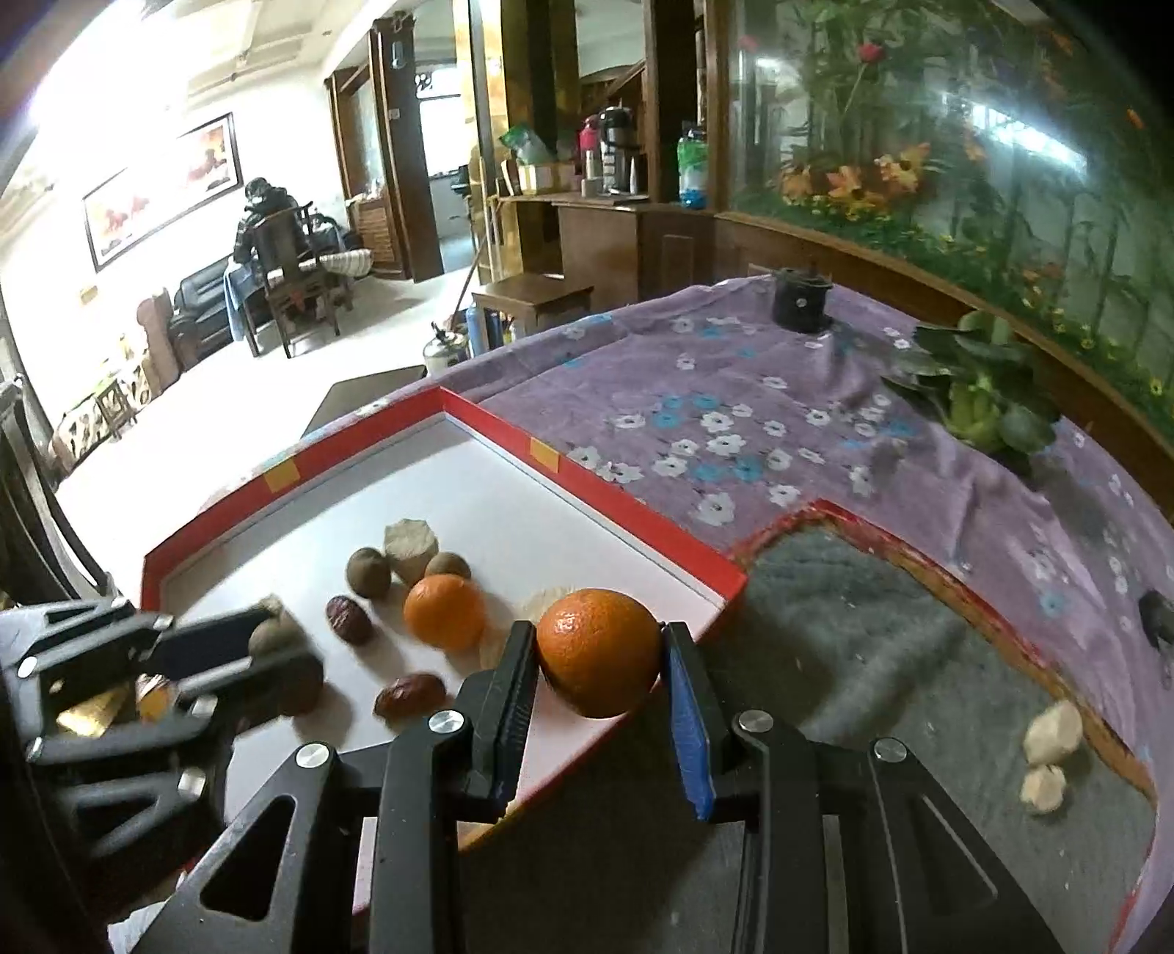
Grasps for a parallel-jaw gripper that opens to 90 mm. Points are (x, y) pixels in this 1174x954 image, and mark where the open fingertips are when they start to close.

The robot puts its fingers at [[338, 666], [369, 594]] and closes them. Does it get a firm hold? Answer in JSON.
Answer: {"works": false, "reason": "blocked"}

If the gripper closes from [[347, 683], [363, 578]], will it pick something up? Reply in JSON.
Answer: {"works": false, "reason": "blocked"}

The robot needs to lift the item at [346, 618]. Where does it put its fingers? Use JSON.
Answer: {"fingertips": [[307, 624], [408, 630]]}

